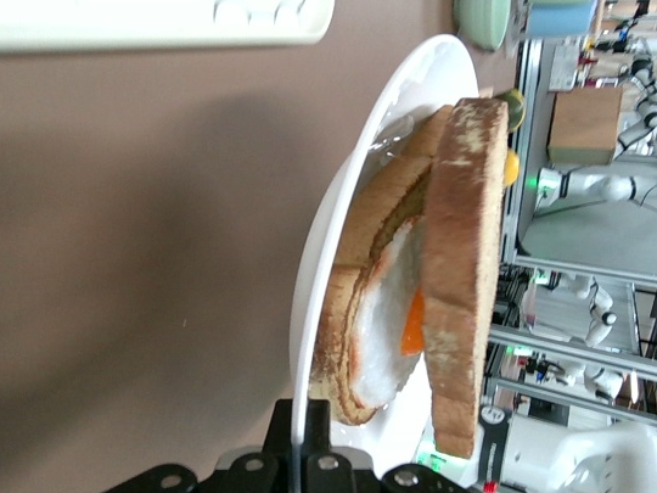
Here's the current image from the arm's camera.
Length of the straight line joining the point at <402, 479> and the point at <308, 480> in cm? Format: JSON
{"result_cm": 2.2}
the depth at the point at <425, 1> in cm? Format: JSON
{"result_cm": 52.3}
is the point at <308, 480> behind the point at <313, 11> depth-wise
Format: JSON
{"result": false}
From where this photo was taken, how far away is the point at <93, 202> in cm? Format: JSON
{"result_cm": 20.0}
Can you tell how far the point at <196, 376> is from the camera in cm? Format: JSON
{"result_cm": 27.6}
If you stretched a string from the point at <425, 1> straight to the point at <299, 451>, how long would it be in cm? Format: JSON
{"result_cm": 52.7}
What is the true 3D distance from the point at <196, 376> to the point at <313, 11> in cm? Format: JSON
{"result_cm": 25.0}
